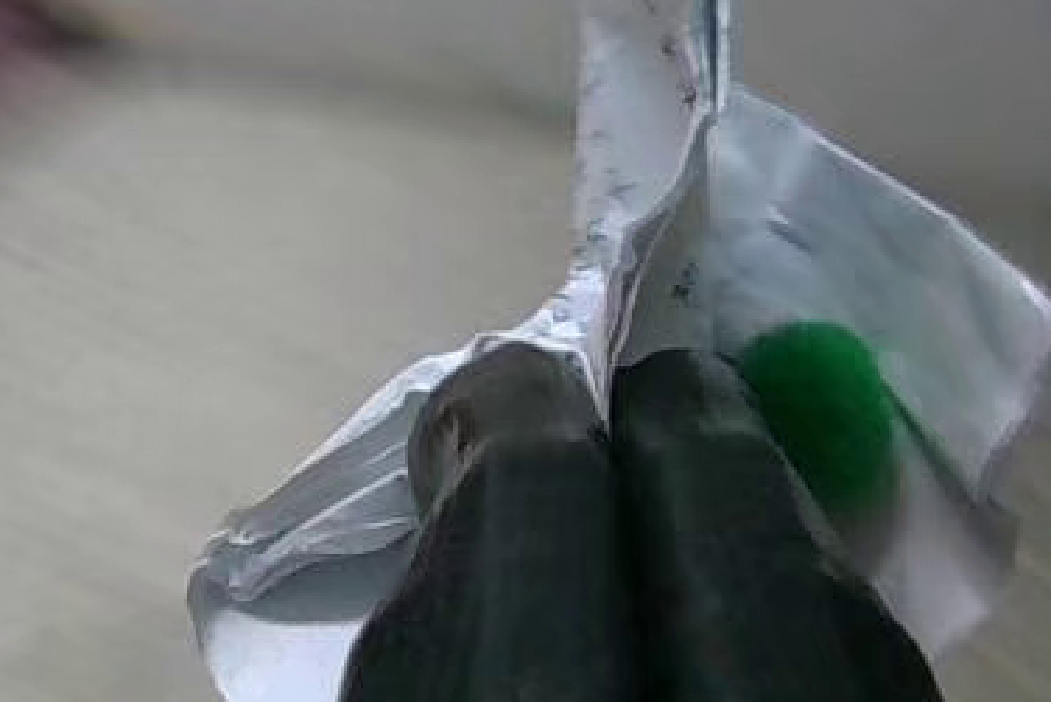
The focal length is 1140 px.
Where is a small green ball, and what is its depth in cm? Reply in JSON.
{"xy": [812, 373], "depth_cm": 11.4}
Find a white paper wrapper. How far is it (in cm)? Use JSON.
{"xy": [730, 225], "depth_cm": 12.2}
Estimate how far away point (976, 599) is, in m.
0.115
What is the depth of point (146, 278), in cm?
92.8
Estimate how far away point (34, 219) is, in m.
1.008
